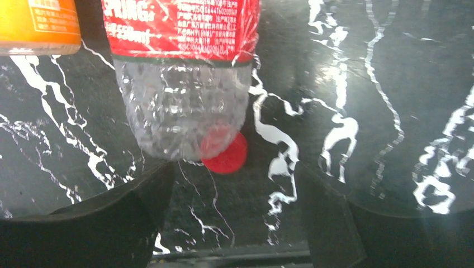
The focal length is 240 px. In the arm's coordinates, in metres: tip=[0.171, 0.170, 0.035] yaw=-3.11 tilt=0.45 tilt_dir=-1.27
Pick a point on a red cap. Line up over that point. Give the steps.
Red cap: at (224, 164)
Where the gripper would land: (236, 158)
Gap right in the image ≈ -0.008 m
Gap up in the image ≈ -0.005 m
Image right, in the arm's axes = (cos(yaw), sin(yaw)) = (cos(-3.11), sin(-3.11)) = (-1.000, -0.032)
Image up, in the arm's axes = (-sin(yaw), cos(yaw)) = (0.032, -1.000)
Move = gap right × image right + gap up × image up = -0.008 × (-1.000, -0.032) + (-0.005) × (0.032, -1.000) = (0.008, 0.005) m
New position = tip + move = (0.171, 0.170) + (0.008, 0.005) = (0.179, 0.175) m
Distance to move = √(0.008² + 0.005²) = 0.009 m
Lined up before the move (within 0.02 m)? 0.009 < 0.02, so yes
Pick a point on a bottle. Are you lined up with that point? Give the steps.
Bottle: at (183, 41)
Where the gripper would land: (236, 158)
Gap right in the image ≈ -0.014 m
Gap up in the image ≈ 0.075 m
Image right, in the arm's axes = (cos(yaw), sin(yaw)) = (cos(-3.11), sin(-3.11)) = (-1.000, -0.032)
Image up, in the arm's axes = (-sin(yaw), cos(yaw)) = (0.032, -1.000)
Move = gap right × image right + gap up × image up = -0.014 × (-1.000, -0.032) + 0.075 × (0.032, -1.000) = (0.016, -0.075) m
New position = tip + move = (0.171, 0.170) + (0.016, -0.075) = (0.187, 0.095) m
Distance to move = √(0.016² + (-0.075)²) = 0.077 m
Lined up (within 0.02 m)? 0.077 ≥ 0.02, so no
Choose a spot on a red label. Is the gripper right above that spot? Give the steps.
Red label: at (203, 30)
Where the gripper would land: (236, 158)
Gap right in the image ≈ -0.007 m
Gap up in the image ≈ 0.078 m
Image right, in the arm's axes = (cos(yaw), sin(yaw)) = (cos(-3.11), sin(-3.11)) = (-1.000, -0.032)
Image up, in the arm's axes = (-sin(yaw), cos(yaw)) = (0.032, -1.000)
Move = gap right × image right + gap up × image up = -0.007 × (-1.000, -0.032) + 0.078 × (0.032, -1.000) = (0.009, -0.078) m
New position = tip + move = (0.171, 0.170) + (0.009, -0.078) = (0.180, 0.092) m
Distance to move = √(0.009² + (-0.078)²) = 0.079 m
Lined up (within 0.02 m)? 0.079 ≥ 0.02, so no
